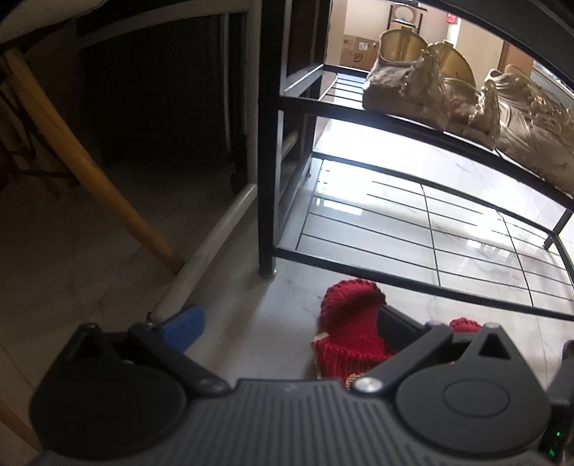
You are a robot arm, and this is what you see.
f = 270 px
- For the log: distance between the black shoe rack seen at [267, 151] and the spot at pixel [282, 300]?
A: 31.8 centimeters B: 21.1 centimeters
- B
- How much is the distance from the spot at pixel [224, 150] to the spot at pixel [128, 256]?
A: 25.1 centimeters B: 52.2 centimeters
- A
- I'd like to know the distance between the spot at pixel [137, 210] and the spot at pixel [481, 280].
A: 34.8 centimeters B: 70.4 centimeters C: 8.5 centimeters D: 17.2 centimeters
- B
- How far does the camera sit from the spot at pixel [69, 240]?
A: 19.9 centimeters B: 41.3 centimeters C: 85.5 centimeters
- B
